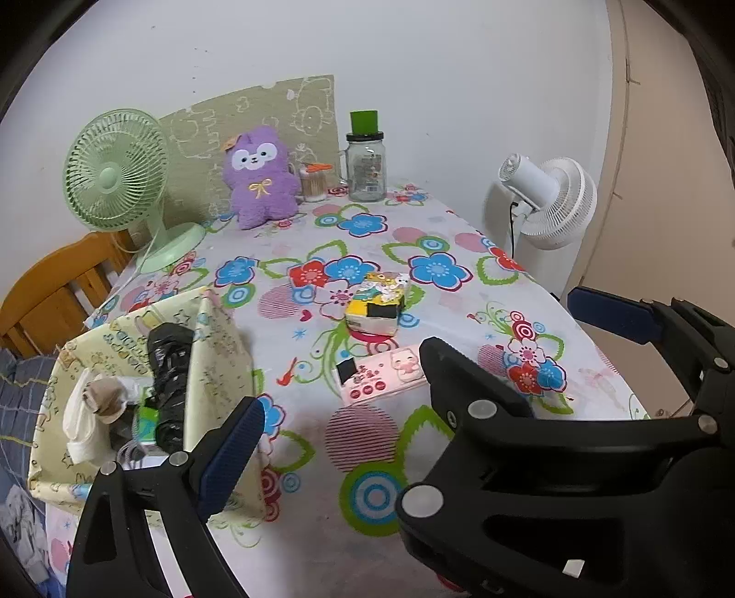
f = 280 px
Query: How far does the surface at column 274, row 333 lie from the point of view of this shot?
Options: 288 mm | 406 mm
Result: 288 mm
Query: depth from camera for the surface at column 230, row 221
Options: 534 mm | 767 mm
Result: 534 mm
Query: am i right that the surface at column 476, row 514 is further from camera than the surface at column 488, row 139
Options: No | Yes
Result: No
Query: please estimate depth for the surface at column 532, row 328
Options: 398 mm | 579 mm | 274 mm
Result: 274 mm
Query: Estimate, in the real 3D scene, the distance from the surface at column 312, row 409 to the surface at column 476, row 514.
Options: 203 mm | 579 mm | 342 mm
Result: 203 mm
